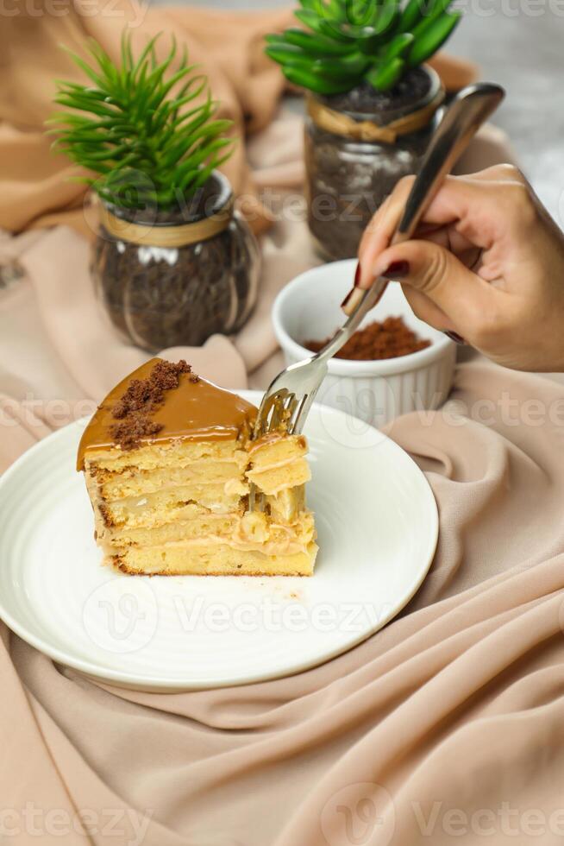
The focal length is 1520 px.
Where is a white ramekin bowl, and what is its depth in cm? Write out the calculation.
Location: (369, 376)
Edge pixels: (283, 290), (440, 404)
Size in the image = √((440 - 283)² + (404 - 290)²) = 194 px
Actual size ≈ 8.4 cm
Distance = focal length × actual size / size in the image = 1520 × 8.4 / 194 = 65.8 cm
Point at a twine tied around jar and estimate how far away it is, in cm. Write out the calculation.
Location: (369, 125)
Edge pixels: (314, 122), (429, 120)
Size in the image = √((429 - 314)² + (122 - 120)²) = 115 px
Actual size ≈ 5.3 cm
Distance = focal length × actual size / size in the image = 1520 × 5.3 / 115 = 70.1 cm
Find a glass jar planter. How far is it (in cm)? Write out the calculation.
Location: (364, 154)
Edge pixels: (314, 241), (416, 68)
Size in the image = √((416 - 314)² + (241 - 68)²) = 201 px
Actual size ≈ 9.4 cm
Distance = focal length × actual size / size in the image = 1520 × 9.4 / 201 = 71.1 cm
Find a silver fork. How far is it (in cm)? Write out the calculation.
Location: (422, 193)
Edge pixels: (249, 508), (487, 83)
Size in the image = √((487 - 249)² + (508 - 83)²) = 487 px
Actual size ≈ 17.4 cm
Distance = focal length × actual size / size in the image = 1520 × 17.4 / 487 = 54.3 cm
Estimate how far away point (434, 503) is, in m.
0.592
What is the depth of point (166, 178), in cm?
67.0
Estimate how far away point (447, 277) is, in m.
0.550
